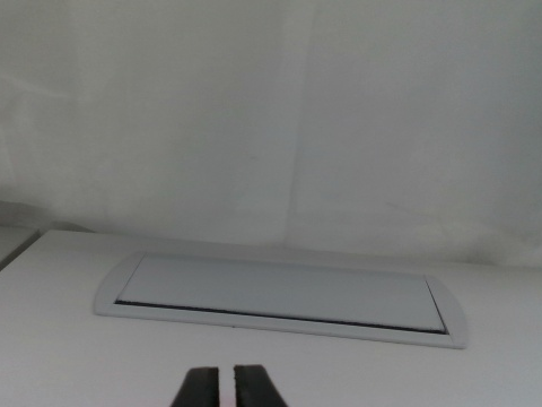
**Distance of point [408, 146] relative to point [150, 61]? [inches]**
11 in.

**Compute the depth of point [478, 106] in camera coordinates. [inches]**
21 in.

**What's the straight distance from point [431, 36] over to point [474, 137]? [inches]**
5 in.

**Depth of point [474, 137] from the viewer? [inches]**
21 in.

